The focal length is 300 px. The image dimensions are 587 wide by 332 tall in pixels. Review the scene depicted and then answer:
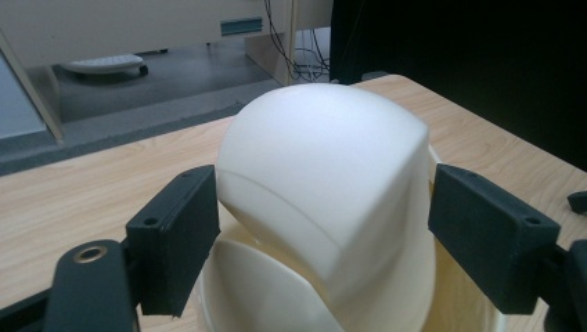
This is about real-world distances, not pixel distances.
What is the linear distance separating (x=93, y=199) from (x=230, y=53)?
1970 millimetres

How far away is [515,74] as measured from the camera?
40.81 inches

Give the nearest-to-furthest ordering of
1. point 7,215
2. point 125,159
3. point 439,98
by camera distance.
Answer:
point 7,215 < point 125,159 < point 439,98

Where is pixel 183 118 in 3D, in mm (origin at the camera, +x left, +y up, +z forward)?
(543, 236, 1475)

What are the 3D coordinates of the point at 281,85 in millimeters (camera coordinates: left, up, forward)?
(72, 487, 1802)

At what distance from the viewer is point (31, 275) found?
0.852ft

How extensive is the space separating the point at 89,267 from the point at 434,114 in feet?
1.751

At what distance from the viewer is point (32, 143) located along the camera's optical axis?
1.247 meters

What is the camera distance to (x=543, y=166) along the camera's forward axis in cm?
41.5

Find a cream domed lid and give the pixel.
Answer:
(321, 201)

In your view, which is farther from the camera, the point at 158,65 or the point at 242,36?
the point at 158,65

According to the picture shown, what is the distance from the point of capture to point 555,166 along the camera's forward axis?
416 millimetres

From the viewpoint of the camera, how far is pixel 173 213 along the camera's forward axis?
0.069 m

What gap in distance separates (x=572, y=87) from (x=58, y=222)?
1.277m

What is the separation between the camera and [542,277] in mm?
66

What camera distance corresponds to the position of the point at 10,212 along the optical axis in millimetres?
308

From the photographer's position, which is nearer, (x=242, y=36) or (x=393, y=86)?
(x=393, y=86)

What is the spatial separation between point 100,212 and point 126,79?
5.548 feet
